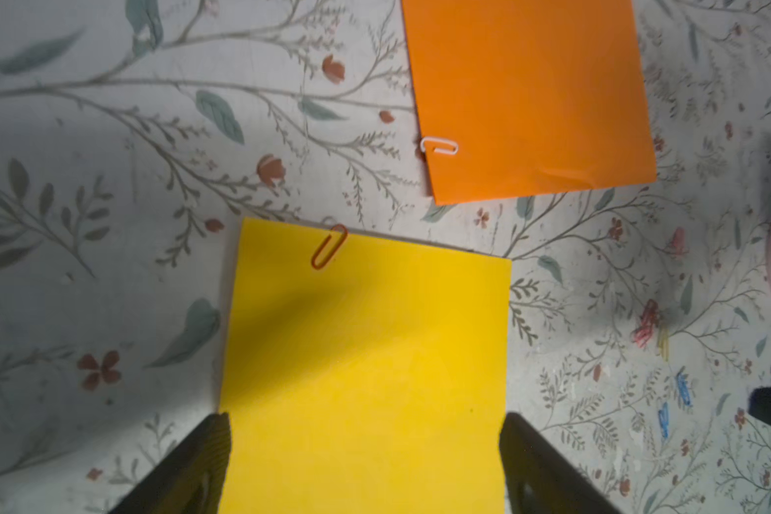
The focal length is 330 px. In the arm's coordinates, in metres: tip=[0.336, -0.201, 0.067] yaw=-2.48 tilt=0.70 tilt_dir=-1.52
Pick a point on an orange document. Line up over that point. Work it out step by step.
Orange document: at (524, 37)
Where the gripper would land: (309, 379)
Gap right in the picture ≈ 0.131 m
Gap up in the picture ≈ 0.177 m
Picture right, in the arm's axes = (cos(yaw), sin(yaw)) = (cos(-2.48), sin(-2.48)) = (-0.789, -0.614)
Picture up, in the arm's axes = (-sin(yaw), cos(yaw)) = (0.614, -0.789)
Move = gap right · picture right + gap up · picture up = 0.131 · (-0.789, -0.614) + 0.177 · (0.614, -0.789) = (0.005, -0.220) m
Goal = tip + move = (0.336, -0.201) + (0.005, -0.220) = (0.341, -0.421) m
Distance to move = √(0.005² + (-0.220)²) = 0.220 m
Lined up to begin with (within 0.02 m)? 0.220 ≥ 0.02, so no
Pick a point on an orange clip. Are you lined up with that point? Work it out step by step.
Orange clip: at (336, 228)
Where the gripper would land: (309, 379)
Gap right in the picture ≈ 0.012 m
Gap up in the picture ≈ 0.061 m
Picture right, in the arm's axes = (cos(yaw), sin(yaw)) = (cos(-2.48), sin(-2.48)) = (-0.789, -0.614)
Picture up, in the arm's axes = (-sin(yaw), cos(yaw)) = (0.614, -0.789)
Move = gap right · picture right + gap up · picture up = 0.012 · (-0.789, -0.614) + 0.061 · (0.614, -0.789) = (0.028, -0.055) m
Goal = tip + move = (0.336, -0.201) + (0.028, -0.055) = (0.364, -0.256) m
Distance to move = √(0.028² + (-0.055)²) = 0.062 m
Lined up (within 0.02 m)? 0.062 ≥ 0.02, so no
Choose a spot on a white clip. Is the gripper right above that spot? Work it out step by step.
White clip: at (448, 141)
Where the gripper would land: (309, 379)
Gap right in the picture ≈ 0.070 m
Gap up in the picture ≈ 0.104 m
Picture right, in the arm's axes = (cos(yaw), sin(yaw)) = (cos(-2.48), sin(-2.48)) = (-0.789, -0.614)
Picture up, in the arm's axes = (-sin(yaw), cos(yaw)) = (0.614, -0.789)
Move = gap right · picture right + gap up · picture up = 0.070 · (-0.789, -0.614) + 0.104 · (0.614, -0.789) = (0.009, -0.125) m
Goal = tip + move = (0.336, -0.201) + (0.009, -0.125) = (0.345, -0.326) m
Distance to move = √(0.009² + (-0.125)²) = 0.125 m
Lined up (within 0.02 m)? 0.125 ≥ 0.02, so no
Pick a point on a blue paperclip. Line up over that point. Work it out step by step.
Blue paperclip: at (662, 413)
Where the gripper would land: (309, 379)
Gap right in the picture ≈ 0.274 m
Gap up in the picture ≈ -0.057 m
Picture right, in the arm's axes = (cos(yaw), sin(yaw)) = (cos(-2.48), sin(-2.48)) = (-0.789, -0.614)
Picture up, in the arm's axes = (-sin(yaw), cos(yaw)) = (0.614, -0.789)
Move = gap right · picture right + gap up · picture up = 0.274 · (-0.789, -0.614) + (-0.057) · (0.614, -0.789) = (-0.251, -0.123) m
Goal = tip + move = (0.336, -0.201) + (-0.251, -0.123) = (0.085, -0.324) m
Distance to move = √((-0.251)² + (-0.123)²) = 0.280 m
Lined up to begin with (within 0.02 m)? 0.280 ≥ 0.02, so no
